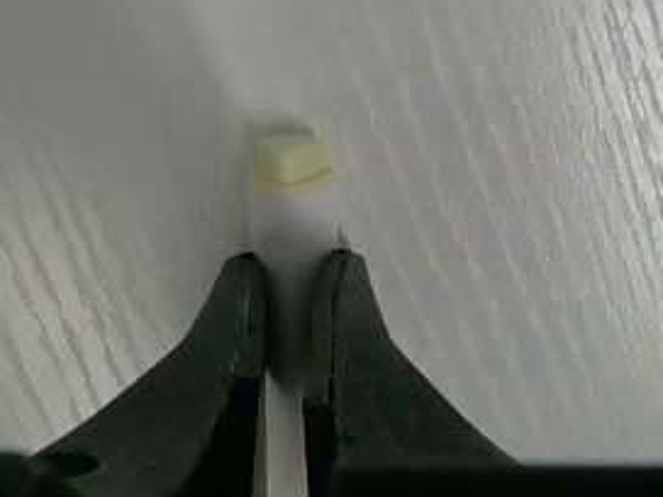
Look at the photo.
[request] Depth to point column 576, row 191, please. I need it in meters.
[reply] The photo places point column 576, row 191 at a depth of 0.146 meters.
[request] Give me the range from the camera to point column 357, row 142. I need it in meters.
[reply] From the viewpoint of this photo, point column 357, row 142 is 0.142 meters away.
[request] Guess how far point column 81, row 6 is from the lens. I need it in meters.
[reply] Point column 81, row 6 sits 0.134 meters from the camera.
[request] How far from point column 357, row 142 is point column 576, row 191, in meters?
[reply] The distance separating point column 576, row 191 and point column 357, row 142 is roughly 0.034 meters.
[request] So is point column 86, row 261 further from the camera than 0.2 meters, would you say?
[reply] No
[request] What's the depth to point column 91, row 113, in meters?
[reply] Point column 91, row 113 sits 0.139 meters from the camera.
